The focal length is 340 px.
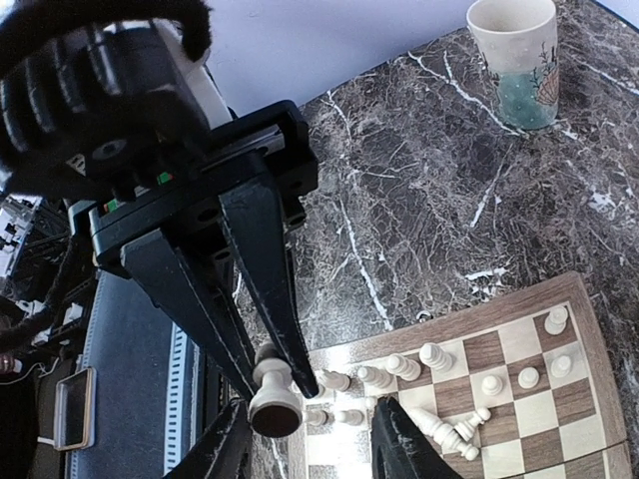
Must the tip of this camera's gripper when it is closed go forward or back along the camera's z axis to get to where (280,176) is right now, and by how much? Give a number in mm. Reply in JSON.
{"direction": "forward", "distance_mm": 51}

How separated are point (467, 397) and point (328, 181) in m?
0.326

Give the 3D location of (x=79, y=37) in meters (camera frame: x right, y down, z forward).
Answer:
(-0.032, -0.028, 0.034)

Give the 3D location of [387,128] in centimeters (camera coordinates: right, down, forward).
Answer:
(10.8, -15.6, 45.2)

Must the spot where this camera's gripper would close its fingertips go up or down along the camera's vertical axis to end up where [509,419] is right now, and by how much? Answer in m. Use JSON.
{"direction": "down", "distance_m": 0.081}

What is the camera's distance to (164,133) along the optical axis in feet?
0.216

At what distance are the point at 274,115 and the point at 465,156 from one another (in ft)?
1.023

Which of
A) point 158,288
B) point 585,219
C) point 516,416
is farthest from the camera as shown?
point 585,219

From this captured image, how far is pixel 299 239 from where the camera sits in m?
0.444

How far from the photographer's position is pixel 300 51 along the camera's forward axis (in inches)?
21.61

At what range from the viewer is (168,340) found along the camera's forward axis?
492 mm

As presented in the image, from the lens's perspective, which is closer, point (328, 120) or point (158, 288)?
point (158, 288)

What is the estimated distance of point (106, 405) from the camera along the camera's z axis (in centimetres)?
51.2

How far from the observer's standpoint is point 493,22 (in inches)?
11.11

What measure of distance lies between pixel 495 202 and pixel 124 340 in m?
0.643

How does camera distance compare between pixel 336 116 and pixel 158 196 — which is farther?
pixel 336 116

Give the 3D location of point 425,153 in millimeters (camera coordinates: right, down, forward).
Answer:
(142, -107, 395)

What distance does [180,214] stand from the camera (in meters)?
0.111

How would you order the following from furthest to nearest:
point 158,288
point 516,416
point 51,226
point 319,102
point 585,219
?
point 51,226
point 319,102
point 585,219
point 516,416
point 158,288

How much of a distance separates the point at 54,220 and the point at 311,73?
3475 millimetres

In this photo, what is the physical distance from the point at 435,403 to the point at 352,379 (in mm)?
80

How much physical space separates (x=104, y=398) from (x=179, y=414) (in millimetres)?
250

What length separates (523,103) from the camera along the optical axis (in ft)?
0.964

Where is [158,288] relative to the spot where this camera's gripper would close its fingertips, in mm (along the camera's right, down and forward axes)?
(-51, -36, 13)

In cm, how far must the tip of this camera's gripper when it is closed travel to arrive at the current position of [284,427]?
1.0

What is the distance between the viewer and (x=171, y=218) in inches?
4.32

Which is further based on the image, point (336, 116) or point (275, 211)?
point (336, 116)
